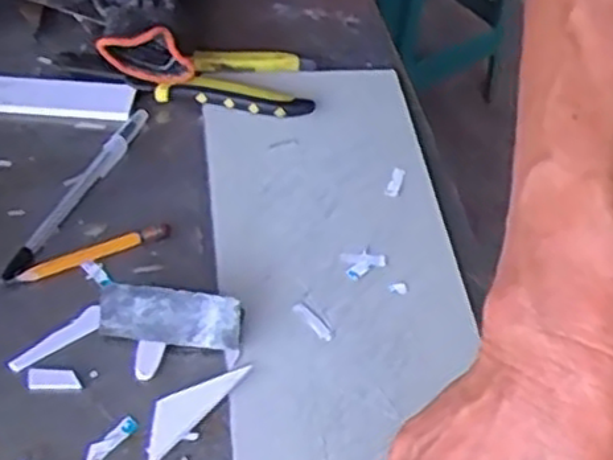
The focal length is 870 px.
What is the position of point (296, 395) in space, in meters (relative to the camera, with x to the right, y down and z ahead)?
(-0.005, 0.084, 0.440)

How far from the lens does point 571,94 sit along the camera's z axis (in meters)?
0.316

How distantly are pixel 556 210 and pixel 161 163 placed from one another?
0.297 metres

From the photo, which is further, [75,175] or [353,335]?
[75,175]

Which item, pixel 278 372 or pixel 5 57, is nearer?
pixel 278 372

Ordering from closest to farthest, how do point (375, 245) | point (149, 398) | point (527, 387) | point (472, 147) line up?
point (527, 387)
point (149, 398)
point (375, 245)
point (472, 147)

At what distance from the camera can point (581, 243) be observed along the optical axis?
0.293 meters

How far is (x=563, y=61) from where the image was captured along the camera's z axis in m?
0.321

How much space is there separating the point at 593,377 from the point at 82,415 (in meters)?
0.251

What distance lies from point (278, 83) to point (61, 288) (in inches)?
8.34

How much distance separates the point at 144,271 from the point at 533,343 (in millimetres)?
255

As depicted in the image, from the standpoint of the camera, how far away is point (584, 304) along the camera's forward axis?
0.936ft

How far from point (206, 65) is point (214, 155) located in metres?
0.082

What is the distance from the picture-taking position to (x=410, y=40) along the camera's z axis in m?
1.529

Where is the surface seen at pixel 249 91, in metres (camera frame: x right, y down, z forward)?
(-0.038, -0.092, 0.576)

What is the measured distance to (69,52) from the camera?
0.591 meters

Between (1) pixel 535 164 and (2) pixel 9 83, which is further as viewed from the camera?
(2) pixel 9 83

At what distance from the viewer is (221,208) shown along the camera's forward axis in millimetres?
516

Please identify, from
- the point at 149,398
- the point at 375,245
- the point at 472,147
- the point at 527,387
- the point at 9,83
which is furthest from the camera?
the point at 472,147

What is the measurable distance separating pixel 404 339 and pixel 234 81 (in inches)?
8.69

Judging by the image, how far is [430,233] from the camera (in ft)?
1.711

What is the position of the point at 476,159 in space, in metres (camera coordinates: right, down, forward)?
(0.341, -0.142, 1.745)

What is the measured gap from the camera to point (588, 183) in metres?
0.298
